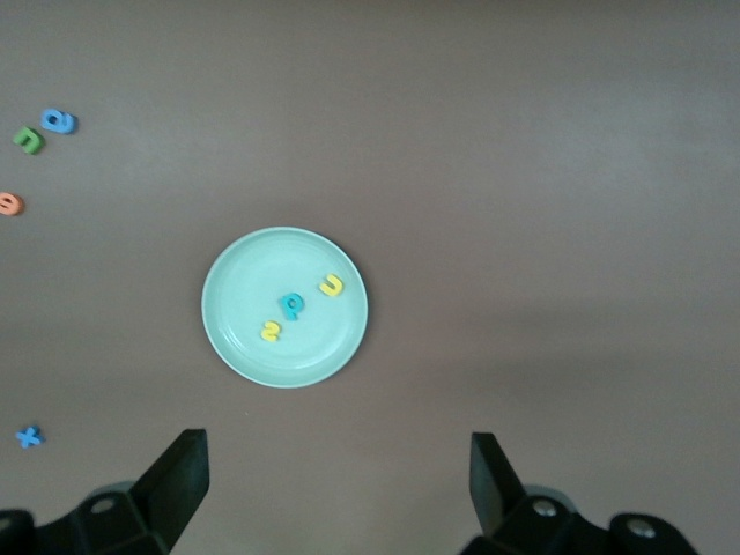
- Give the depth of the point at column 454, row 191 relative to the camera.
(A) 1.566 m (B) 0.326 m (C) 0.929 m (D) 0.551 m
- D
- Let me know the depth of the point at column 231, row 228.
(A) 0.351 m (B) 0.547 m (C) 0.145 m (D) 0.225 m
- B
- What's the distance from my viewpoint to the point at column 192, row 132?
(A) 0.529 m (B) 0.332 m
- A
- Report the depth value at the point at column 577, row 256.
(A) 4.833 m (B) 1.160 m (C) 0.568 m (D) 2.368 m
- C
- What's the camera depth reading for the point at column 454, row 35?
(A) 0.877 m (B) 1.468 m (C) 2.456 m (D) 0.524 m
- D
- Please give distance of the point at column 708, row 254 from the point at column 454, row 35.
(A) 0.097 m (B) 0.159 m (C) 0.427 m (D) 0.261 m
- C
